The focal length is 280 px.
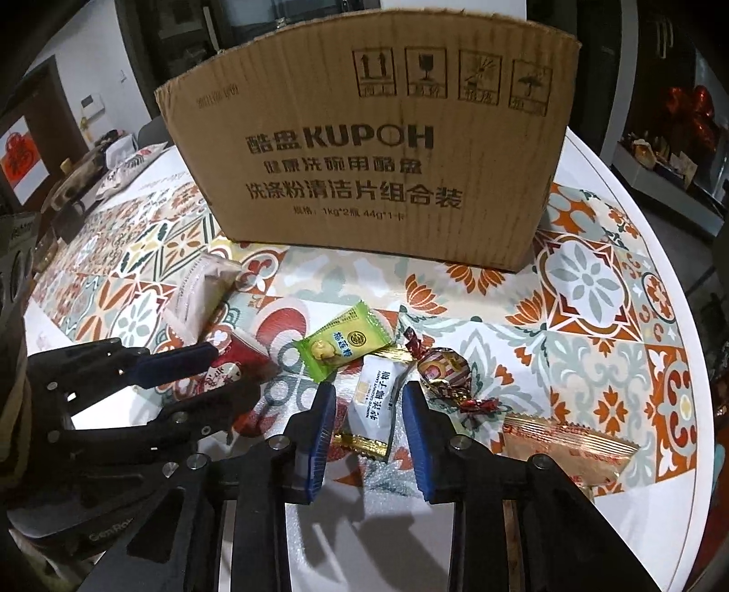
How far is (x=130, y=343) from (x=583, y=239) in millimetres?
395

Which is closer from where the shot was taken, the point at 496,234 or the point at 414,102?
the point at 414,102

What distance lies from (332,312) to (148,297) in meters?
0.19

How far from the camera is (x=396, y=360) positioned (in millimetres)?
139

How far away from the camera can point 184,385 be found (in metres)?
0.15

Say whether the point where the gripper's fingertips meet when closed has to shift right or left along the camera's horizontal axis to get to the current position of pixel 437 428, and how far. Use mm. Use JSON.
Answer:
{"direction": "right", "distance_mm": 22}

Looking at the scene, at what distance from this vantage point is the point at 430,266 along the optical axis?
178 millimetres

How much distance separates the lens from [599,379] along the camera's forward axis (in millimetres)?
120

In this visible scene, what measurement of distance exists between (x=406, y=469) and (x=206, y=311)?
0.510 feet

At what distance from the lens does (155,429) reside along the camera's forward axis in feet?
0.25

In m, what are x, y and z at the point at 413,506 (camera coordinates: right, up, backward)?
(0.020, -0.088, -0.105)

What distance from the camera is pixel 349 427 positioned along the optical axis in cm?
12.2

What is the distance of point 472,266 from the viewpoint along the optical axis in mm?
175

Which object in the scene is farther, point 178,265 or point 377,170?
point 178,265

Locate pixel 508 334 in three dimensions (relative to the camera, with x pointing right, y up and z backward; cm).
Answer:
(7.9, -1.2, -14.6)

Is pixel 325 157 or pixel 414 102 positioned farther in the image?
pixel 325 157

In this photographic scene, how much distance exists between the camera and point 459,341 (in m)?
0.15

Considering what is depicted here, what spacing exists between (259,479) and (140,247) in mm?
346

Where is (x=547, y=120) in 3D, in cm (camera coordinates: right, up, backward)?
(7.4, 8.0, -7.8)

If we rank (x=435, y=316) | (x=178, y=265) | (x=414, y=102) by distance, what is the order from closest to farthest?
1. (x=414, y=102)
2. (x=435, y=316)
3. (x=178, y=265)

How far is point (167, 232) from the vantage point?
0.846ft

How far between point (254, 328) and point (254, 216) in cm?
8.1

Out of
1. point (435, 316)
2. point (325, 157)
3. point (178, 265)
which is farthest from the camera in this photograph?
point (178, 265)

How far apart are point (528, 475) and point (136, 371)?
16.9cm

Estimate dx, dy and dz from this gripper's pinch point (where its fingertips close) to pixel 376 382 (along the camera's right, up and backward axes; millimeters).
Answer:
(2, 4, -1)

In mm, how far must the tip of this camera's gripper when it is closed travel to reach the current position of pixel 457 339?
55

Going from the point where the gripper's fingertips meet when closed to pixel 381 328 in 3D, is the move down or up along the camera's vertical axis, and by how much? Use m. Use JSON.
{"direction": "up", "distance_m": 0.029}
